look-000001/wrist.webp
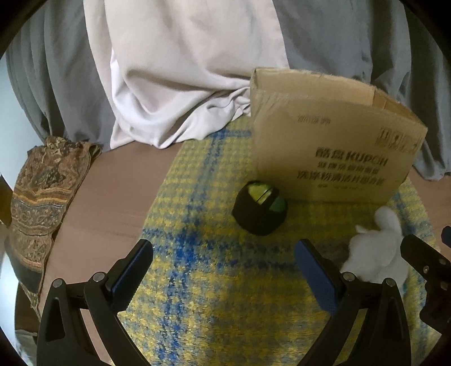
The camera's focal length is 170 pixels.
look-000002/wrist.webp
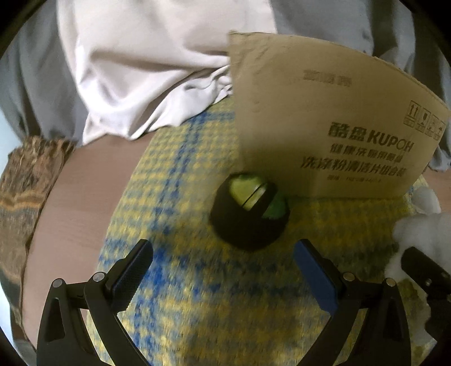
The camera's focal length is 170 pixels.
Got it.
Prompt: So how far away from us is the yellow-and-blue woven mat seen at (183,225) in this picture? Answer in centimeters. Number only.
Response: 17.4

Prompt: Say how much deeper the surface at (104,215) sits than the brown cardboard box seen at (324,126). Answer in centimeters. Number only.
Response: 9.7

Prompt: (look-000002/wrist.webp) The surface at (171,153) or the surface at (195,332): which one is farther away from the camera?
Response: surface at (171,153)

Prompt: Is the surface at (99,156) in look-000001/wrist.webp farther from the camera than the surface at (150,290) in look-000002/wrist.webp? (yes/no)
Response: yes

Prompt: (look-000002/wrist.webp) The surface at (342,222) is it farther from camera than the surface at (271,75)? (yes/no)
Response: yes

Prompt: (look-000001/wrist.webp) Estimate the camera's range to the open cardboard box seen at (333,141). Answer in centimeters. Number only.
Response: 14.7

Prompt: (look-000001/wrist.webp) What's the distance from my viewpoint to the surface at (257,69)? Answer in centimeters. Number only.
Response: 22.4

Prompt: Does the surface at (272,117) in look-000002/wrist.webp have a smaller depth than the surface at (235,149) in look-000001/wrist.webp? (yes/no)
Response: yes

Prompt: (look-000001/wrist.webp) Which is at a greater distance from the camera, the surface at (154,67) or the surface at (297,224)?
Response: surface at (154,67)

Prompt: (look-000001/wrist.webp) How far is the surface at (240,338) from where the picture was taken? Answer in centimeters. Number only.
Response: 13.0

